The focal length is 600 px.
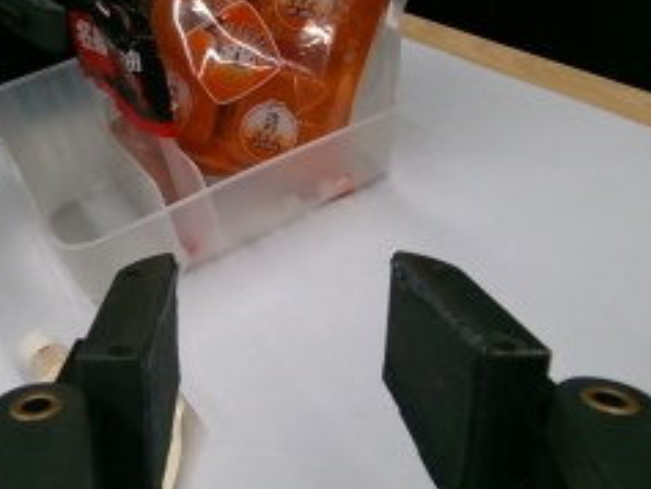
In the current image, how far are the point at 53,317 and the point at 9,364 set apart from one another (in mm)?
36

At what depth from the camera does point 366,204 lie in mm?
379

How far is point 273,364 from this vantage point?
28.6 cm

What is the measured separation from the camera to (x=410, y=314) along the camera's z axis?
0.095 meters

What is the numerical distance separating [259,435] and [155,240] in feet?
0.382

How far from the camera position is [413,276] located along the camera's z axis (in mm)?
96

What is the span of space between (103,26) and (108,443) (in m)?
0.281

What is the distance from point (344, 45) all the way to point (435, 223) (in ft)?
0.385

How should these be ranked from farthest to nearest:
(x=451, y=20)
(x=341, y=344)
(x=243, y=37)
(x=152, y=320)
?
(x=451, y=20), (x=243, y=37), (x=341, y=344), (x=152, y=320)

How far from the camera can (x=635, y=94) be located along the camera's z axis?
48.2cm

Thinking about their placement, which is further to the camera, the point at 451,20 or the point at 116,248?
the point at 451,20

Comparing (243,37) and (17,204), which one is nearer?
(243,37)

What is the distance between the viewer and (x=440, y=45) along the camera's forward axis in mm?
584

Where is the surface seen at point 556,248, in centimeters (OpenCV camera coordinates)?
(12.0, 0.2, 33.7)

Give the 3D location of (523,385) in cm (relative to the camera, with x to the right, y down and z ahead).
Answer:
(2.3, 1.7, 7.5)

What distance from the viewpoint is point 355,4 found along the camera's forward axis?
0.350 metres

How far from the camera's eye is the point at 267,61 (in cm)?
36.0

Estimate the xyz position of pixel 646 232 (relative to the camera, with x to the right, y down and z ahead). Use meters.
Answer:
(0.167, -0.006, 0.343)

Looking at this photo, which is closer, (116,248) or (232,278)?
(116,248)

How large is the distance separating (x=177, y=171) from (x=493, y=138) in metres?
0.222

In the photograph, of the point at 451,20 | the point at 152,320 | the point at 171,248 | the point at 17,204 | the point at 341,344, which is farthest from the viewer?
the point at 451,20

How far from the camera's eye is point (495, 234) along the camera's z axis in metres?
0.350

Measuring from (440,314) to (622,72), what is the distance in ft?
5.475
